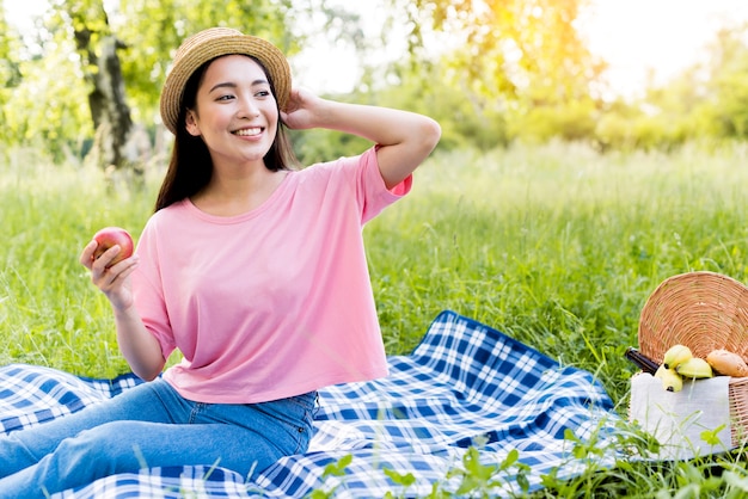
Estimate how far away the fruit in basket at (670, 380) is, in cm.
255.9
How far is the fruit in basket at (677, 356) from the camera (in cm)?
259.4
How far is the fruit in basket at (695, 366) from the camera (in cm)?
256.3
